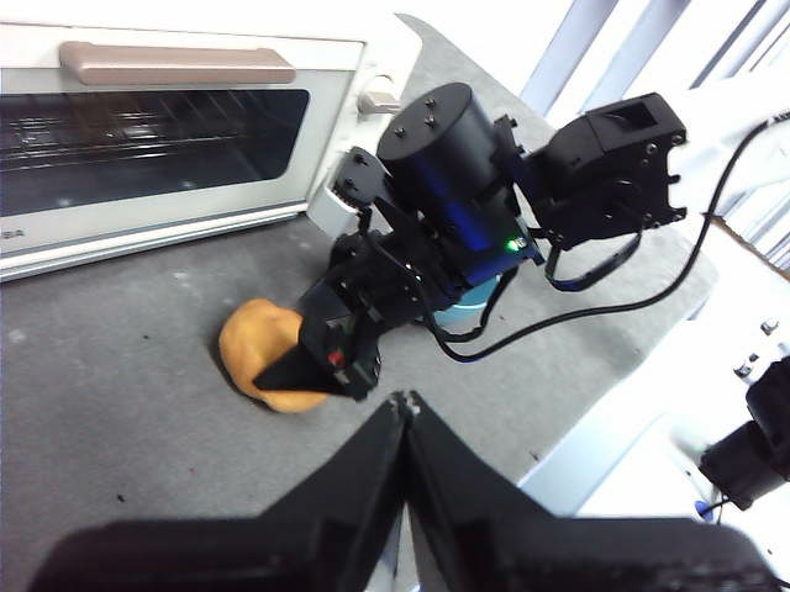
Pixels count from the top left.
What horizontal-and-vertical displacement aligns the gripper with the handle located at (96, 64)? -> left 158 millimeters; up 82 millimeters
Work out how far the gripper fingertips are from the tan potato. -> 290 millimeters
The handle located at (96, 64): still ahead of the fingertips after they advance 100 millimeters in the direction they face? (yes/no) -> yes
